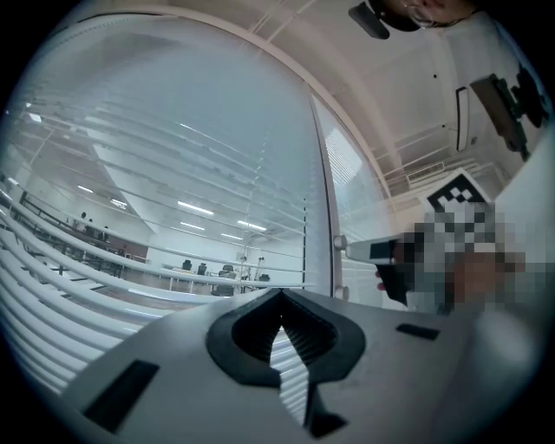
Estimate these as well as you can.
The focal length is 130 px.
Are the camera and pixel (348, 131) separated by more than 20 inches?
Answer:
Yes.
Are the camera and pixel (328, 225) separated by more than 19 inches?
Answer:
No.
Are the camera and pixel (329, 189) separated by more than 5.1 inches?
Answer:
Yes.
Are the camera and pixel (380, 158) separated by more than 56 inches?
Answer:
Yes.
